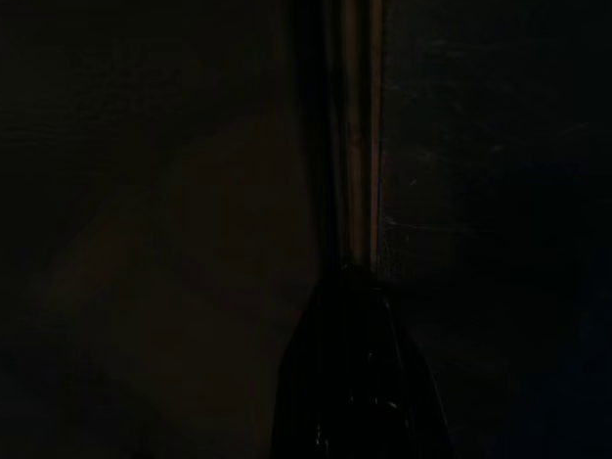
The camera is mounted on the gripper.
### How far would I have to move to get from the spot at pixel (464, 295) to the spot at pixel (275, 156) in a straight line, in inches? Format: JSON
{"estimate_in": 2.1}

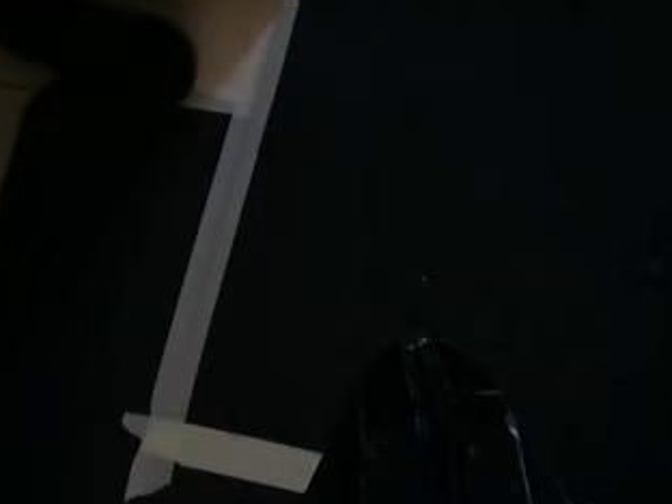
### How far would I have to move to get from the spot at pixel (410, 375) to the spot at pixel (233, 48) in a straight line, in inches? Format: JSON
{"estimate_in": 19.4}

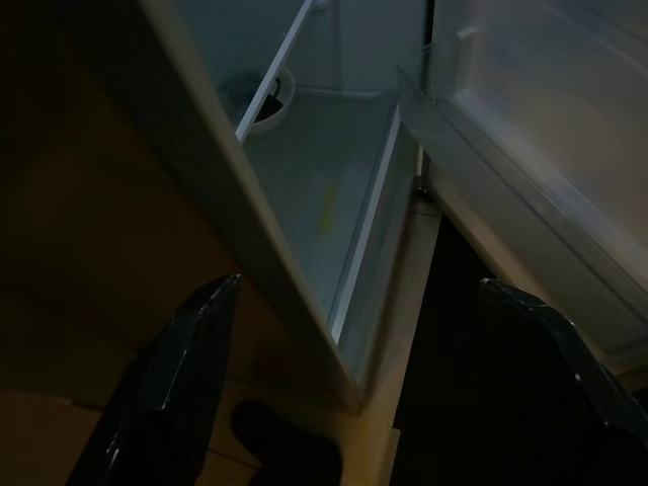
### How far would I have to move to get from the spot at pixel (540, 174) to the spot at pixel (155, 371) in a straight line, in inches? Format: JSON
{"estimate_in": 16.2}

